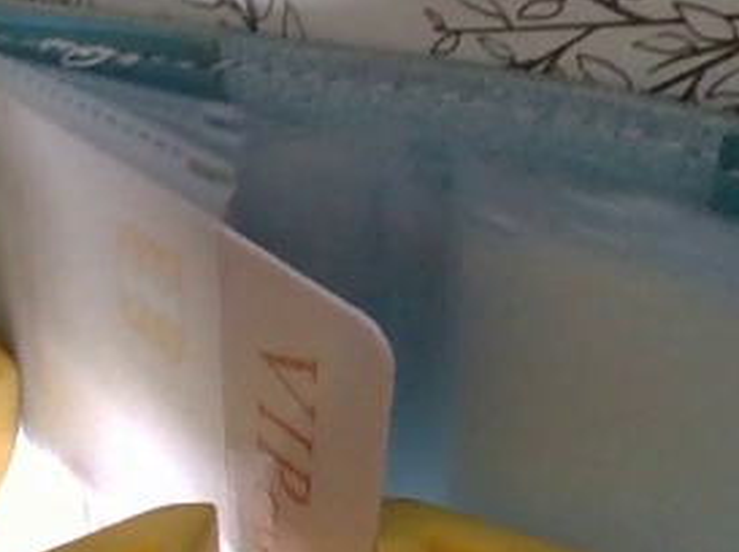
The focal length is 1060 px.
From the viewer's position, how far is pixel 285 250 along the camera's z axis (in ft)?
0.298

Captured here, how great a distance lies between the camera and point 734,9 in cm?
7.5

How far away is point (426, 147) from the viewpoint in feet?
0.278

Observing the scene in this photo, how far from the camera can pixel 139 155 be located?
0.297ft

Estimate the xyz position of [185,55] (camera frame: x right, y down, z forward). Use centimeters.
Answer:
(-1.6, -2.0, 9.2)

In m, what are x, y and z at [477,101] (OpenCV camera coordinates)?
(0.008, -0.014, 0.083)

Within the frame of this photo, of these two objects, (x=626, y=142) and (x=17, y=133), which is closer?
(x=626, y=142)

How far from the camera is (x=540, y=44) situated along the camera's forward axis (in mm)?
82

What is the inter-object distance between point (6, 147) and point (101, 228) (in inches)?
0.57

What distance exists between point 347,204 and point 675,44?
0.028 metres

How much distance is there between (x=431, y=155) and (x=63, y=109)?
0.115 ft

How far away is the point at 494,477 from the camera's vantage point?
0.095 metres

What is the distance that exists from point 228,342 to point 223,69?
0.077 feet

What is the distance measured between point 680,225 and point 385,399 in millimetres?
25

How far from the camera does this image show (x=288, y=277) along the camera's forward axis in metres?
0.080

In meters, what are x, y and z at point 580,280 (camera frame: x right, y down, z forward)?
(0.016, 0.000, 0.082)

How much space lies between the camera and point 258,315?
0.084 meters

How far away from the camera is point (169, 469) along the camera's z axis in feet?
0.344
